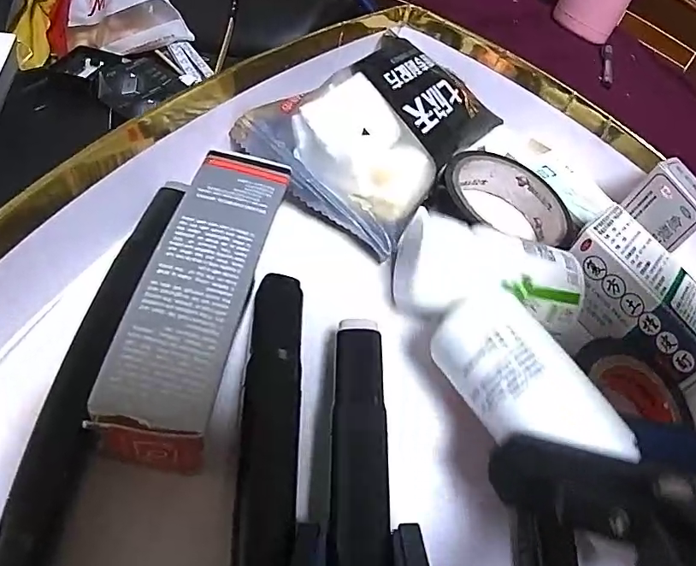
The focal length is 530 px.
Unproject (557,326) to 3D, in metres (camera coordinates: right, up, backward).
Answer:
(0.068, -0.012, -0.162)

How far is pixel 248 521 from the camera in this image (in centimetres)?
10.9

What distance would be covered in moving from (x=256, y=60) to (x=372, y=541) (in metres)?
0.166

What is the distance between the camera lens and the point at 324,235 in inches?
7.23

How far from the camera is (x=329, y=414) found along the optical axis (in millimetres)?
141

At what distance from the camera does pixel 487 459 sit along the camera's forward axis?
14.3 cm

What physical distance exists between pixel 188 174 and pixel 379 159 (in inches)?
2.54

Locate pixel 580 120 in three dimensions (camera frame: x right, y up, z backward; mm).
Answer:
(115, 88, -241)

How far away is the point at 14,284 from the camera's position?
0.404 feet

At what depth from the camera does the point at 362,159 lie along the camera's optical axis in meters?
0.177

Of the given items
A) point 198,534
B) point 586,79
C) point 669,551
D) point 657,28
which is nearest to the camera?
point 669,551

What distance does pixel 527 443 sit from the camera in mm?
124

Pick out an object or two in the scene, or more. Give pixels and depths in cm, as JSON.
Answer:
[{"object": "black packet", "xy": [432, 93], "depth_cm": 20.3}, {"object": "grey carton", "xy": [184, 306], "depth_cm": 12.2}]

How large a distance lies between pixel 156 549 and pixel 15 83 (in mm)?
960

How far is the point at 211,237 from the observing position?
0.137 m

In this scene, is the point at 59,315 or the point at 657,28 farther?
the point at 657,28

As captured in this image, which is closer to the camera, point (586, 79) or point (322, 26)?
point (586, 79)

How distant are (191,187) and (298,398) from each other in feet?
0.225
